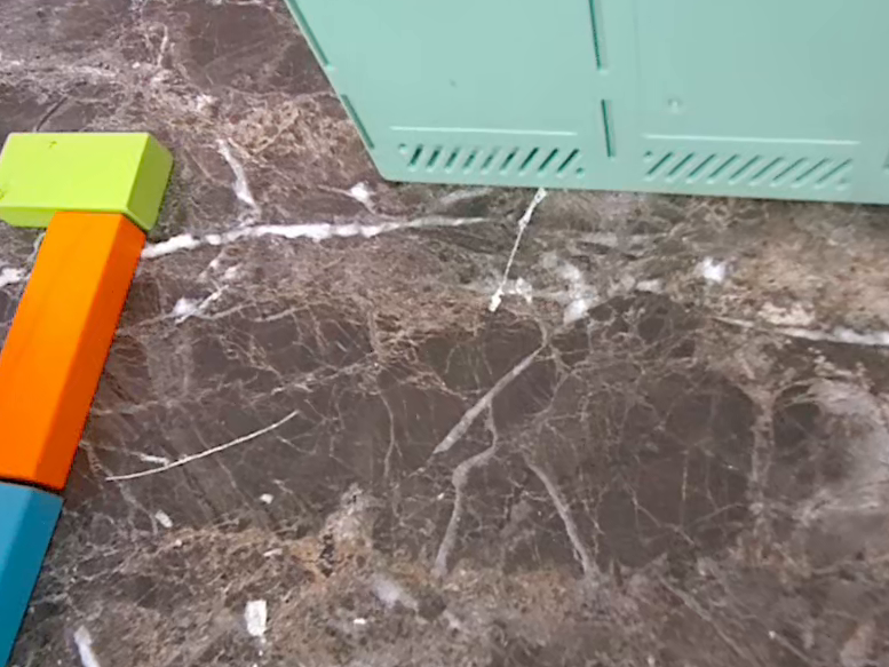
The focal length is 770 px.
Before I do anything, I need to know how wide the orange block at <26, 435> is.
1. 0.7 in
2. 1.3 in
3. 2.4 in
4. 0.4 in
2
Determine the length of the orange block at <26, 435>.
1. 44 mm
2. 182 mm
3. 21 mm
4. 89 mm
4
